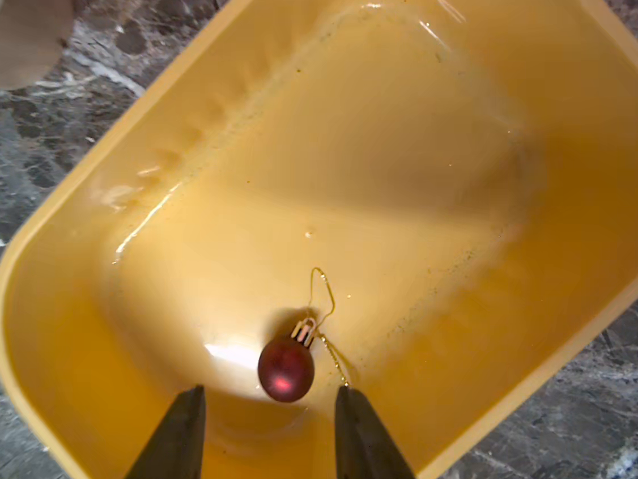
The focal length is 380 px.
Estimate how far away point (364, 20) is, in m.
0.19
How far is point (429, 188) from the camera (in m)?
0.19
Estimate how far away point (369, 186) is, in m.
0.20
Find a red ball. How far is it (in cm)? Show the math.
Pixel: (285, 363)
Opposite edges: (260, 356), (312, 384)
Span in pixels = sqrt((312 - 260)**2 + (384 - 356)**2) = 59 px
Real span ~ 2.7 cm
Depth = focal length * real span / span in pixels = 380 * 2.7 / 59 = 17.4 cm
